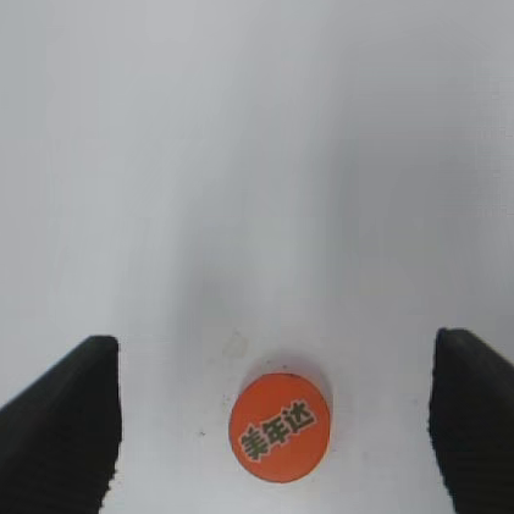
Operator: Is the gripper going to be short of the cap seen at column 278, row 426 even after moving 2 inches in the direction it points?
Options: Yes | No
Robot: No
